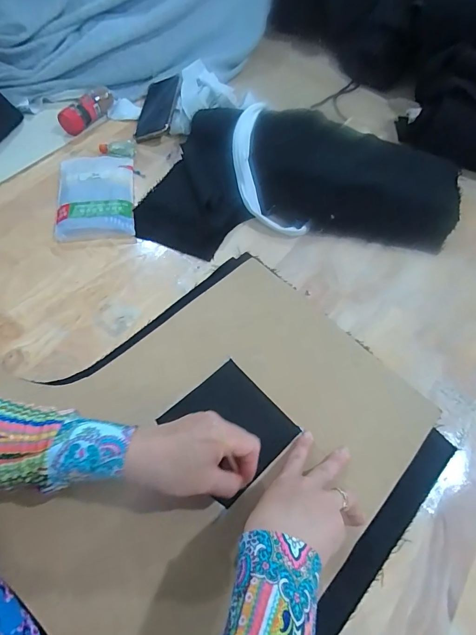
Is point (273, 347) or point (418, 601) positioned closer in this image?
point (418, 601)

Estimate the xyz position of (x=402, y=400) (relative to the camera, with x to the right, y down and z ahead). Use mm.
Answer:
(186, 94, 421)

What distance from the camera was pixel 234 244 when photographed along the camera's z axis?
0.55 metres

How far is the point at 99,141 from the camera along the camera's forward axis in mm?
661

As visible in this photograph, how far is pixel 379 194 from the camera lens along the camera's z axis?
0.54 metres

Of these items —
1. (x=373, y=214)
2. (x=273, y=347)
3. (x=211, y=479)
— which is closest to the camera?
(x=211, y=479)

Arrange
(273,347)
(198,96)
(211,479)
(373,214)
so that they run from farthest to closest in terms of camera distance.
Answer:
(198,96), (373,214), (273,347), (211,479)

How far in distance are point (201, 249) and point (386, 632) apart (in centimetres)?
46.7

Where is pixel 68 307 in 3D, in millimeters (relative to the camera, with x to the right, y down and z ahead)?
(-222, -13, 487)

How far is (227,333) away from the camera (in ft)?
1.52

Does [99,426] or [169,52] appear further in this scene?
[169,52]

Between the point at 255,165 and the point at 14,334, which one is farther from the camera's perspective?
the point at 255,165

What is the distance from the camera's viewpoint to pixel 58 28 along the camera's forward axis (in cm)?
68.4

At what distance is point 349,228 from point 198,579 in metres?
0.47

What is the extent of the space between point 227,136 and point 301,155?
0.12 m

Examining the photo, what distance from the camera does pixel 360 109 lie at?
73.5 cm

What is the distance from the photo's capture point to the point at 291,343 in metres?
0.46

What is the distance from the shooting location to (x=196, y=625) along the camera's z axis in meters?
0.32

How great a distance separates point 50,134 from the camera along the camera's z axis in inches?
26.43

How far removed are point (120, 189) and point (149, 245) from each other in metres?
0.11

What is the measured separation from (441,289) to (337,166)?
0.23 metres

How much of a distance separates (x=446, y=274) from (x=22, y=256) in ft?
1.98

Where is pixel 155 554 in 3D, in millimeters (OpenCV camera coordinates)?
(-76, 219, 342)
